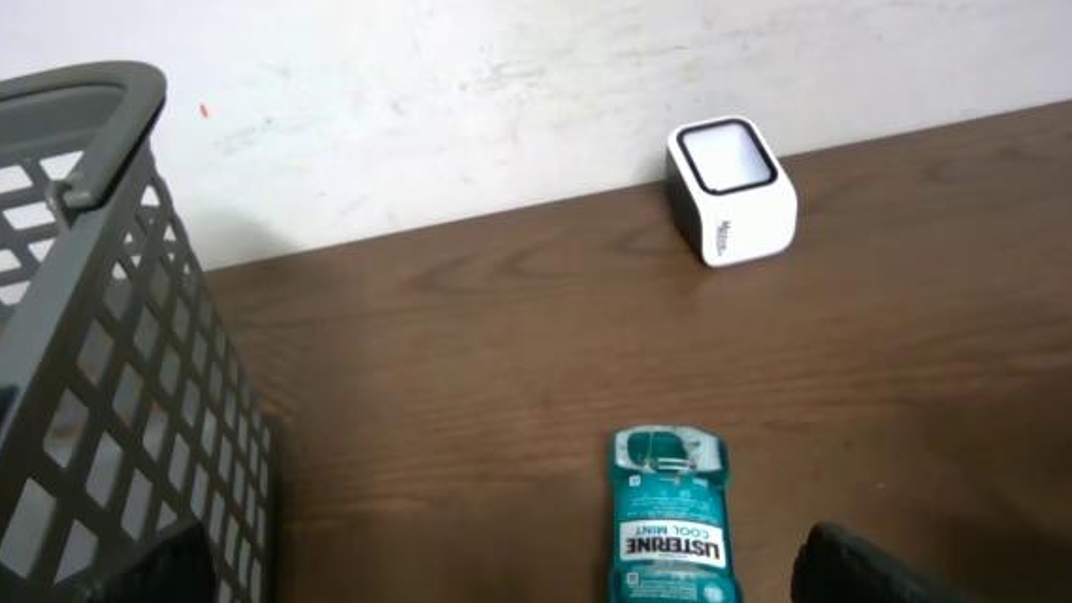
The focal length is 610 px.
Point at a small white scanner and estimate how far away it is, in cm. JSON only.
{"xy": [730, 189], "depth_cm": 53.1}
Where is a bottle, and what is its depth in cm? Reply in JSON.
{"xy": [675, 596], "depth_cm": 32.1}
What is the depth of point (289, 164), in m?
0.610
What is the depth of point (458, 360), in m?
0.520
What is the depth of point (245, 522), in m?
0.341
